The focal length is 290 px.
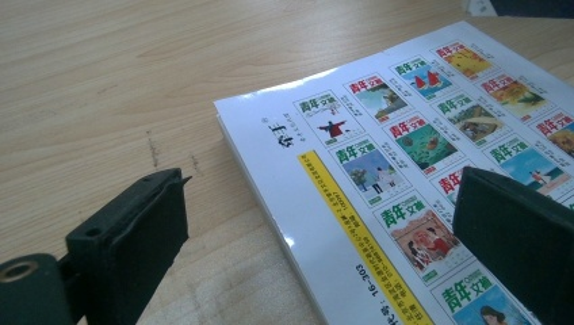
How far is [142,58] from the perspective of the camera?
0.224m

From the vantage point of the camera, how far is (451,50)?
186 mm

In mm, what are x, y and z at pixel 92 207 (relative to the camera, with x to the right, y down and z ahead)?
(-104, 24, 156)

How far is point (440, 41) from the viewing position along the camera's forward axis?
191mm

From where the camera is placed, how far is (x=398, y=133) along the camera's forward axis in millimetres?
152

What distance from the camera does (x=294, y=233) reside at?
12.3cm

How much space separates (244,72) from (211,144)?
0.212ft

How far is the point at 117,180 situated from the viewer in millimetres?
165

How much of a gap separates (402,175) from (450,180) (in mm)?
22

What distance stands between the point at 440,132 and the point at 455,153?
0.55 inches

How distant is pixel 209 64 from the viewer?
21.6cm

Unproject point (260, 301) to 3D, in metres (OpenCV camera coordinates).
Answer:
(-0.012, 0.060, 0.127)

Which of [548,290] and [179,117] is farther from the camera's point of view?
[179,117]

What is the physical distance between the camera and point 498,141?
0.483 ft

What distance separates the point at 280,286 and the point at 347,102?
10.2 centimetres

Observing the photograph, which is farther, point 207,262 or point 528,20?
point 528,20

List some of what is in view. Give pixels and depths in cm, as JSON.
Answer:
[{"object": "white magazine", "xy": [421, 155], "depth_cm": 14.4}]

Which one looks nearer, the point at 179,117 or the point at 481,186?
the point at 481,186
